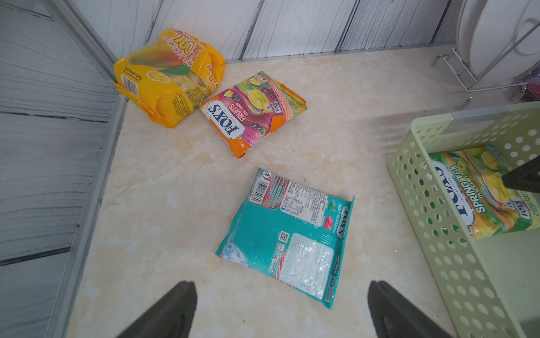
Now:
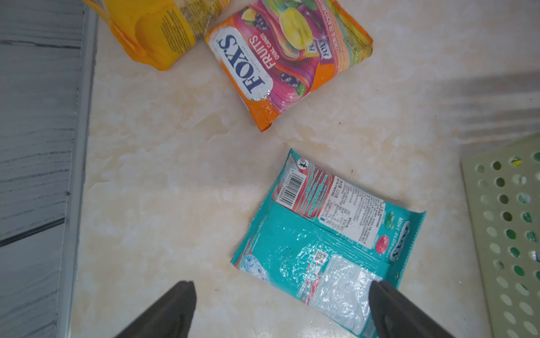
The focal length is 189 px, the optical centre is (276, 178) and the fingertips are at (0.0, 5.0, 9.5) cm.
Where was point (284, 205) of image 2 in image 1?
[254, 202]
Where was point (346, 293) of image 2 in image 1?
[307, 263]
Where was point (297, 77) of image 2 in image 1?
[260, 124]
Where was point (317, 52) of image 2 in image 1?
[272, 109]
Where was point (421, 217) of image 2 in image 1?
[352, 202]
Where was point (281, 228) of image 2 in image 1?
[253, 218]
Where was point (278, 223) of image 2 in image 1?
[251, 215]
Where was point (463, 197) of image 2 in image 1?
[385, 189]
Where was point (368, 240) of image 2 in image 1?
[317, 220]
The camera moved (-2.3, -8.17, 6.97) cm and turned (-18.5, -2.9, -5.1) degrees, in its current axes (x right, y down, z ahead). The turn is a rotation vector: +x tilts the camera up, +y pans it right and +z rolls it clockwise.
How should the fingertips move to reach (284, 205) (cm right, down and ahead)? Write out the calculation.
Match in image 1: (254, 202)
Lens distortion: small
Without the rotation = (254, 202) rotated by (18.5, 2.9, 5.1) degrees = (264, 139)
Parallax in y = 139 − 205 = -66 px
Pixels from centre = 139 − 178 = -39 px
Depth = (focal length × move down − pixels from centre × move ahead) / parallax = (189 × (-8.17) − (-39) × 6.97) / (-66) = (-1544.13 − (-271.83)) / (-66) = -1272.3 / (-66) = 19.3 cm
Right of the camera ≈ 0.8 cm
Down from the camera ≈ 2.5 cm
Offset = (right, down, depth) − fingertips = (0.8, 2.5, 19.3) − (0.0, 5.0, 9.5) = (0.8, -2.5, 9.8) cm
Would closing now pinch that exact spot? no
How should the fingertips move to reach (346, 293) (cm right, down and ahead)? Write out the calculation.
Match in image 1: (307, 263)
Lens distortion: small
Without the rotation = (307, 263) rotated by (18.5, 2.9, 5.1) degrees = (309, 200)
Parallax in y = 200 − 293 = -93 px
Pixels from centre = 200 − 178 = 22 px
Depth = (focal length × move down − pixels from centre × move ahead) / parallax = (189 × (-8.17) − 22 × 6.97) / (-93) = (-1544.13 − 153.34) / (-93) = -1697.47 / (-93) = 18.3 cm
Right of the camera ≈ 6.8 cm
Down from the camera ≈ 10.3 cm
Offset = (right, down, depth) − fingertips = (6.8, 10.3, 18.3) − (0.0, 5.0, 9.5) = (6.8, 5.3, 8.8) cm
Would closing now pinch that exact spot? no
